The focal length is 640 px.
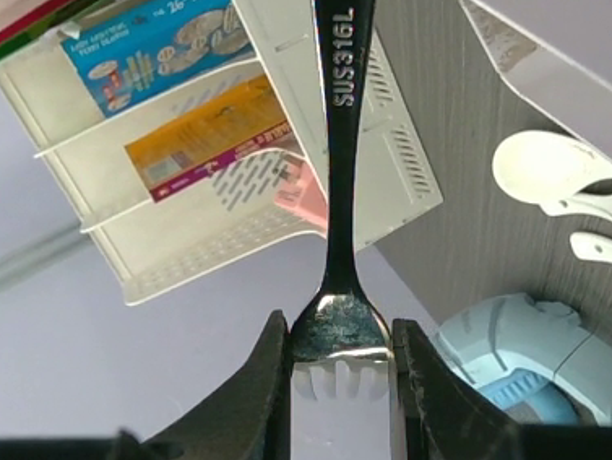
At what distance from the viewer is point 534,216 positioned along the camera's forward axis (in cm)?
39.6

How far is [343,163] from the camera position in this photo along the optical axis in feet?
0.37

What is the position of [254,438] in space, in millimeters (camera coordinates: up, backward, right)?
(-25, -77, -6)

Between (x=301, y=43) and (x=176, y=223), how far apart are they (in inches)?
12.05

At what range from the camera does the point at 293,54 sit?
459mm

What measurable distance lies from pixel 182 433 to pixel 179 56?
472 millimetres

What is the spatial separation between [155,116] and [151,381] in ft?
1.02

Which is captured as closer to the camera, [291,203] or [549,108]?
[549,108]

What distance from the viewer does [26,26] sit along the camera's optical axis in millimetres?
427

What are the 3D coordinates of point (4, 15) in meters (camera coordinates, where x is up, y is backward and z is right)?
(0.197, -0.615, -0.276)

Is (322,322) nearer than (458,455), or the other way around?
(458,455)

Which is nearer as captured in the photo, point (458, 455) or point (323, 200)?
point (458, 455)

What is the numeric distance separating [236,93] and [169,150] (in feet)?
0.30

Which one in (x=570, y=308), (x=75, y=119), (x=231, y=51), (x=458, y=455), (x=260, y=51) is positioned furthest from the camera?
(x=75, y=119)

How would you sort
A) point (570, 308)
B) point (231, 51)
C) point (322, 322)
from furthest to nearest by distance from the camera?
1. point (231, 51)
2. point (570, 308)
3. point (322, 322)

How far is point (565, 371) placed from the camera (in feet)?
1.18

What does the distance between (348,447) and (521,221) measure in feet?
1.18

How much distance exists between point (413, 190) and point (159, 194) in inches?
7.77

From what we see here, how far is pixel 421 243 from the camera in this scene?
0.62 meters

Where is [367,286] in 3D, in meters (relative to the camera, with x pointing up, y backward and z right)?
(-0.069, -0.767, 0.075)

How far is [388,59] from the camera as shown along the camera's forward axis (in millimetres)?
478

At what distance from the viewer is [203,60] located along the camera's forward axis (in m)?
0.55

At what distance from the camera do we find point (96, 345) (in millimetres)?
801
